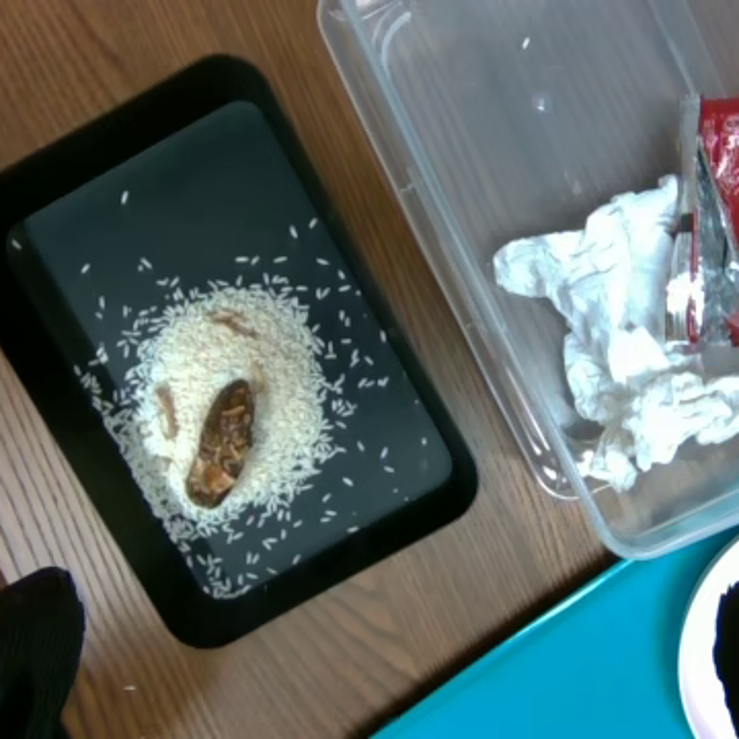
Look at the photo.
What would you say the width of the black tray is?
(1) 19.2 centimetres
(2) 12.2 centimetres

1

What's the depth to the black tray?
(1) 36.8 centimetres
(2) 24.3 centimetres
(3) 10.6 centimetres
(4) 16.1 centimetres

1

